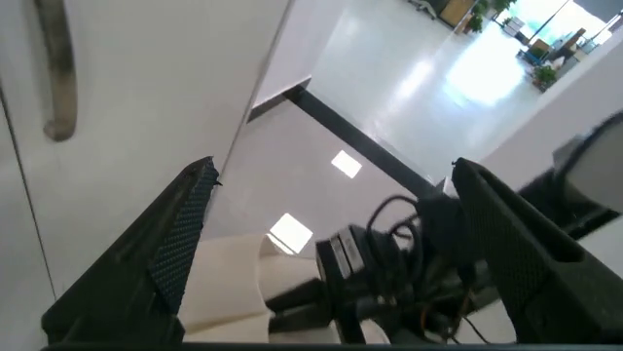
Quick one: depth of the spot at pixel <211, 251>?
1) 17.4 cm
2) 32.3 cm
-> 2
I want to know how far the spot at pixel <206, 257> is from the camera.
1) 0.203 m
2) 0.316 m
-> 2
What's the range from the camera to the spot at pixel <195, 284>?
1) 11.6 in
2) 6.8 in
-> 1
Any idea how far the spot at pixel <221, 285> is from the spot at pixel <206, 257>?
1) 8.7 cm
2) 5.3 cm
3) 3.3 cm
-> 3
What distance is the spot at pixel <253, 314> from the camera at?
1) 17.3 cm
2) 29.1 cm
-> 2
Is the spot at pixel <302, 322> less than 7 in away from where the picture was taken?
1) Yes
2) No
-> 2
